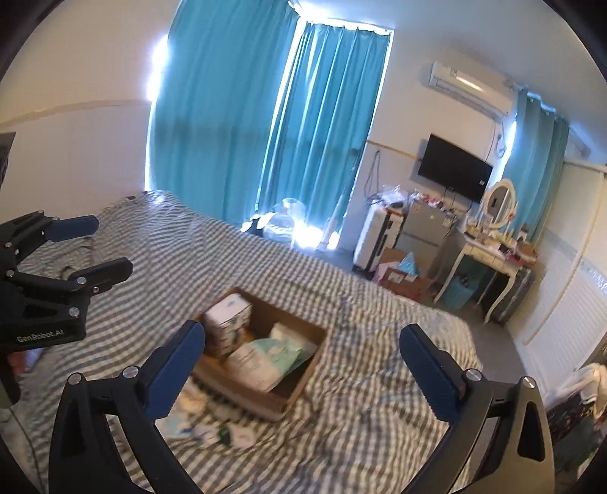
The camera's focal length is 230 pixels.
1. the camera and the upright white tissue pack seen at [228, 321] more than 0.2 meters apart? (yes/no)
yes
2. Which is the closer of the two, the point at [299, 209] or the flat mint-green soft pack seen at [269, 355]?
the flat mint-green soft pack seen at [269, 355]
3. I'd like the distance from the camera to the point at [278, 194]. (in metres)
2.54 meters
